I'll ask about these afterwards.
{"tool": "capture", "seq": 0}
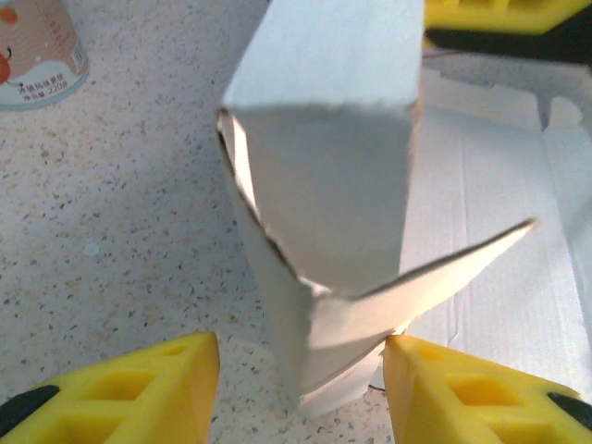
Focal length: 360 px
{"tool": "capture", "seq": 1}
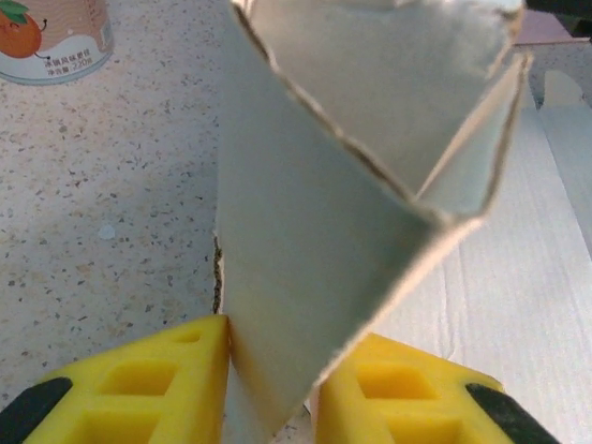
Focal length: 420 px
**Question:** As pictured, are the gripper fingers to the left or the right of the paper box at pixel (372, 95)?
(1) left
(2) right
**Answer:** (1)

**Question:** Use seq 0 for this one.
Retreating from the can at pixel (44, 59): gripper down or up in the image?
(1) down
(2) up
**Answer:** (1)

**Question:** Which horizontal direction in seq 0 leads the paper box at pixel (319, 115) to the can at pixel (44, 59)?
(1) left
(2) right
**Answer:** (1)

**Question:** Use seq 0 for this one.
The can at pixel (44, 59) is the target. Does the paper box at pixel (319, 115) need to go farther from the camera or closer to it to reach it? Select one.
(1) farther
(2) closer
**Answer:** (1)

